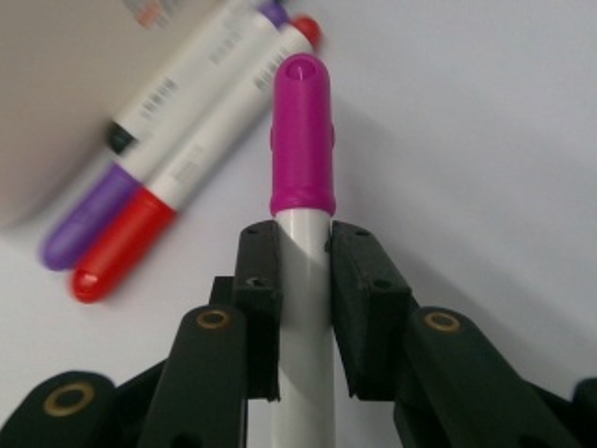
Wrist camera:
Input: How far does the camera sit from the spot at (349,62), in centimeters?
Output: Somewhere near 15.7 cm.
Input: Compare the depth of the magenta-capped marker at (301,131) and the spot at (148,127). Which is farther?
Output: The spot at (148,127) is the more distant one.
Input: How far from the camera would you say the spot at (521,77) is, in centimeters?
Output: 14.6 cm.
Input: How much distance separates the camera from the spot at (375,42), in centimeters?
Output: 15.8 cm or so.
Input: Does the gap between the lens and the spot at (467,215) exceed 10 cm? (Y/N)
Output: Y
